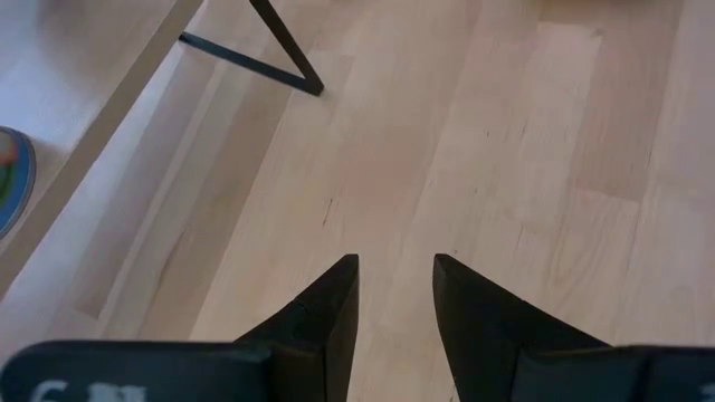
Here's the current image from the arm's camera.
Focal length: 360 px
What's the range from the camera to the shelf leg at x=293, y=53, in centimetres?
26.7
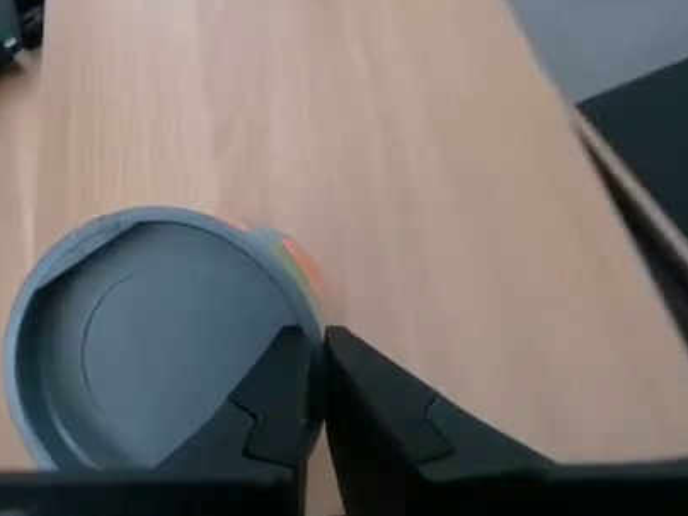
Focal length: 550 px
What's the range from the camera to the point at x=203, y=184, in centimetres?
19.6
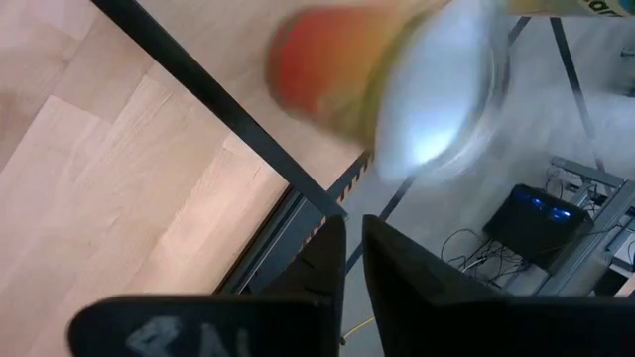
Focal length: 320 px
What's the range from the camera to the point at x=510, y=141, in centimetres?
200.6
